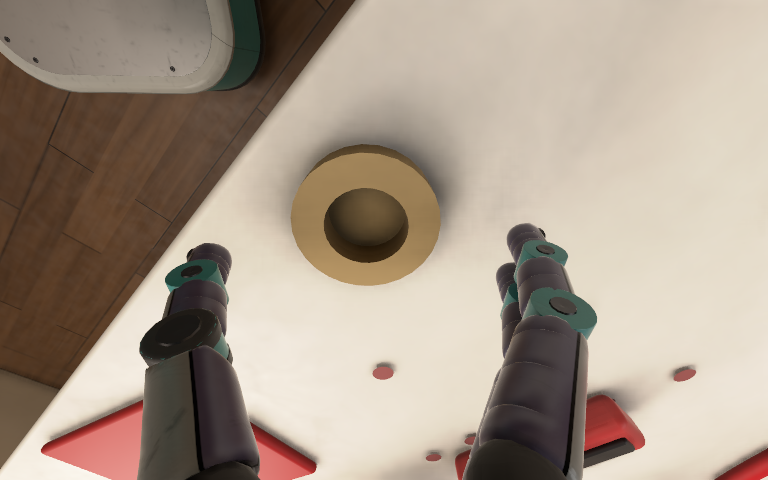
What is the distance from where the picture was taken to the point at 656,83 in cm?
11.8

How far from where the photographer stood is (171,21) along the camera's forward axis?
1.559 ft

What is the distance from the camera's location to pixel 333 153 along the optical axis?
125 mm

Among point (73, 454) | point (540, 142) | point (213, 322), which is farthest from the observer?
point (73, 454)

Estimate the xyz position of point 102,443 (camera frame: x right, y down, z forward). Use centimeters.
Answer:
(-24.1, 17.4, 23.9)

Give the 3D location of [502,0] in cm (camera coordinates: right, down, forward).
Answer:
(4.3, -8.8, 10.2)

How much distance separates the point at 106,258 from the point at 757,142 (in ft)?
4.811

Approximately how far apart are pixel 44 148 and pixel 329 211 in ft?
3.895

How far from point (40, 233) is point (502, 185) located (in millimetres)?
1465

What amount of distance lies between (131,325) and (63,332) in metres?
1.602

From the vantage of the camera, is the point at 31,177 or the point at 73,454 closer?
the point at 73,454

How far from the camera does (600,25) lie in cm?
10.7

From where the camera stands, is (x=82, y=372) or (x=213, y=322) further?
(x=82, y=372)

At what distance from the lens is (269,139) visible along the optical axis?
0.411 ft

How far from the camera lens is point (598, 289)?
0.176 m

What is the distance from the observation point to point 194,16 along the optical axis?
472mm

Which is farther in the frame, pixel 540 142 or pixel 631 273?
pixel 631 273

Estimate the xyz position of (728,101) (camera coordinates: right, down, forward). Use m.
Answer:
(0.150, -0.060, 0.122)

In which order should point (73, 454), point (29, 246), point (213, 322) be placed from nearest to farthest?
point (213, 322)
point (73, 454)
point (29, 246)

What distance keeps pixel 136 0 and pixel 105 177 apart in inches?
24.71

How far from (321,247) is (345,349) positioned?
0.321ft

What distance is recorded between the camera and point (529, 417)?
4.6 cm

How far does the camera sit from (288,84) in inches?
29.11
